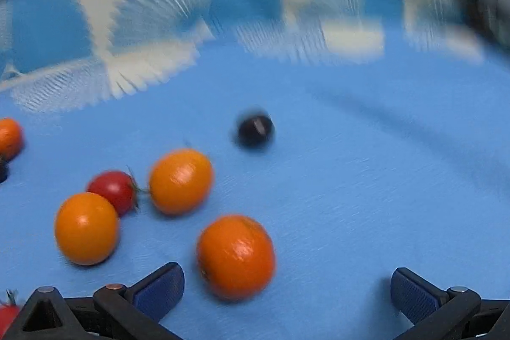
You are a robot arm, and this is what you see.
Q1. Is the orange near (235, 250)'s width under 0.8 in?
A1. no

